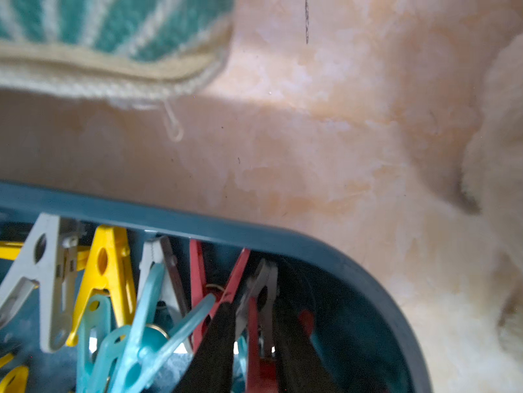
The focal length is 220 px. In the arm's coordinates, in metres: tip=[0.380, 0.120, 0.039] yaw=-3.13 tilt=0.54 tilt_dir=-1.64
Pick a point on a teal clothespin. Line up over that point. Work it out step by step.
Teal clothespin: pixel (150, 347)
Going straight down, the gripper lands at: (252, 310)
Offset right in the picture ≈ -0.044 m
Offset up in the picture ≈ -0.010 m
Picture right, in the arm's axes = (cos(yaw), sin(yaw)) = (cos(-3.13), sin(-3.13)) = (-1.000, -0.012)
Picture up, in the arm's axes = (-sin(yaw), cos(yaw)) = (0.012, -1.000)
Move = offset right × picture right + offset up × picture up = -0.044 × (-1.000, -0.012) + (-0.010) × (0.012, -1.000) = (0.044, 0.011) m
Goal = tip + move = (0.380, 0.120) + (0.044, 0.011) = (0.424, 0.131) m
Length of the move = √(0.044² + 0.011²) = 0.045 m
Already lined up (within 0.02 m)? 0.045 ≥ 0.02, so no
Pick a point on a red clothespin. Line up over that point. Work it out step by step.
Red clothespin: pixel (200, 290)
Going straight down, the gripper lands at: (252, 310)
Offset right in the picture ≈ -0.025 m
Offset up in the picture ≈ 0.009 m
Picture right, in the arm's axes = (cos(yaw), sin(yaw)) = (cos(-3.13), sin(-3.13)) = (-1.000, -0.012)
Picture up, in the arm's axes = (-sin(yaw), cos(yaw)) = (0.012, -1.000)
Move = offset right × picture right + offset up × picture up = -0.025 × (-1.000, -0.012) + 0.009 × (0.012, -1.000) = (0.025, -0.009) m
Goal = tip + move = (0.380, 0.120) + (0.025, -0.009) = (0.405, 0.111) m
Length of the move = √(0.025² + (-0.009)²) = 0.027 m
Already lined up (within 0.02 m)? 0.027 ≥ 0.02, so no
